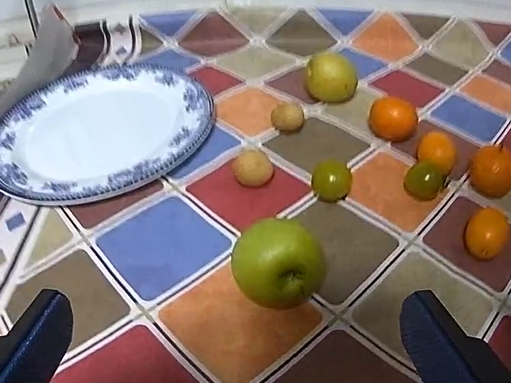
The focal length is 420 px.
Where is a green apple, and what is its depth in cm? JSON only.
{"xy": [276, 262], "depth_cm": 20.6}
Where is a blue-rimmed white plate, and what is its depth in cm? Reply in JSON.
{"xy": [91, 136], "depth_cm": 36.5}
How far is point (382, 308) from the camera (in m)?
0.223
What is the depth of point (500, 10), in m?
0.488
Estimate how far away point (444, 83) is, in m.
0.424
